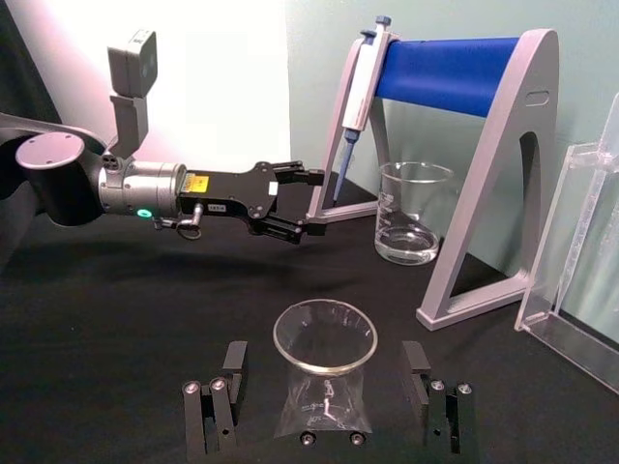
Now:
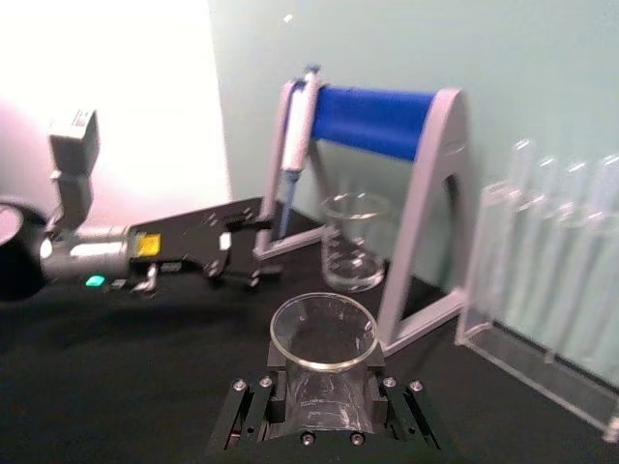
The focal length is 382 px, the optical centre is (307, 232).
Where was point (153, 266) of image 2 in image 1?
[199, 204]
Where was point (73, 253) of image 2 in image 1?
[126, 183]
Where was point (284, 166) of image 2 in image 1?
[345, 126]
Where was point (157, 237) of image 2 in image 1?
[206, 177]
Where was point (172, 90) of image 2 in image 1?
[243, 58]
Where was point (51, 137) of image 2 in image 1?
[110, 51]
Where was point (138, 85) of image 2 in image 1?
[211, 51]
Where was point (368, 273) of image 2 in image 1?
[421, 248]
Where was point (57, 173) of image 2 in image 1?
[114, 94]
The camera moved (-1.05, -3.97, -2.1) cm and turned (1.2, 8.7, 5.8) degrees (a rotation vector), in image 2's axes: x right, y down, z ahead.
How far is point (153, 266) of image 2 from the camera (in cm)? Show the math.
In image 1: (199, 204)
Lens distortion: small
Without the rotation = (199, 204) rotated by (-1.2, -8.7, -5.8) degrees = (131, 225)
Parallax in y = 225 − 266 = -41 px
Pixels from centre = 225 − 232 = -7 px
Depth = (focal length × move down − pixels from centre × move ahead) / parallax = (382 × (-3.97) − (-7) × (-2.1)) / (-41) = (-1516.54 − 14.7) / (-41) = -1531.24 / (-41) = 37.3 cm
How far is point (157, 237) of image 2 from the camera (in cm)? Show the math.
In image 1: (206, 177)
Lens distortion: small
Without the rotation = (206, 177) rotated by (-1.2, -8.7, -5.8) degrees = (136, 196)
Parallax in y = 196 − 237 = -41 px
Pixels from centre = 196 − 232 = -36 px
Depth = (focal length × move down − pixels from centre × move ahead) / parallax = (382 × (-3.97) − (-36) × (-2.1)) / (-41) = (-1516.54 − 75.6) / (-41) = -1592.14 / (-41) = 38.8 cm
